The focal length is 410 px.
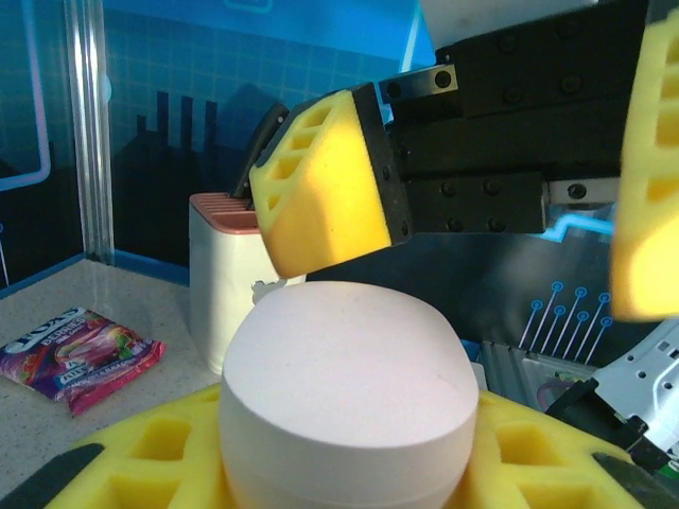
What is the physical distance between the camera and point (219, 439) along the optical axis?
6.2 centimetres

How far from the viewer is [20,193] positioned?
2.031 ft

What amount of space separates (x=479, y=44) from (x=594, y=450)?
4.45 inches

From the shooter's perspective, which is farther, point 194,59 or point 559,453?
point 194,59

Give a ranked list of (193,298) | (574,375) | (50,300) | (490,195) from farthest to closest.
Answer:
(574,375) > (50,300) > (193,298) > (490,195)

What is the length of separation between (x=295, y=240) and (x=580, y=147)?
9.1cm

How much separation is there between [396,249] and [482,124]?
545mm

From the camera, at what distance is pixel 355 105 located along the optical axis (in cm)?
13.6

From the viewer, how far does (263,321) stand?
7.0cm

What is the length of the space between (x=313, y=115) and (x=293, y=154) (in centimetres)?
2.0

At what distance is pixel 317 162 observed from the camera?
0.391 ft

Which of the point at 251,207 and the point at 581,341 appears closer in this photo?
the point at 251,207

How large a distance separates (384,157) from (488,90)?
41 mm

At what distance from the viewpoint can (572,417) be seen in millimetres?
359

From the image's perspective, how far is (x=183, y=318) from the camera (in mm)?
618

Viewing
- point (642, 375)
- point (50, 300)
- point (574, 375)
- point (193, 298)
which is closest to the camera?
point (642, 375)

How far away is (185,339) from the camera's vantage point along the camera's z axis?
57.5cm

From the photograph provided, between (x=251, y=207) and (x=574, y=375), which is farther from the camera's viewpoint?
(x=574, y=375)

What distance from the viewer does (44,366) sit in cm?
44.4

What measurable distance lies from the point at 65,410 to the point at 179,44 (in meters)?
0.532

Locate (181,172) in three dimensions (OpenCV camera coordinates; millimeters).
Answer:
(-272, -141, 712)

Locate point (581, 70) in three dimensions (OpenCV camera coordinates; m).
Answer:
(0.068, -0.051, 0.114)

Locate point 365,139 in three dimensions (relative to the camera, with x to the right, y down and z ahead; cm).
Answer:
(0.9, -3.9, 14.1)
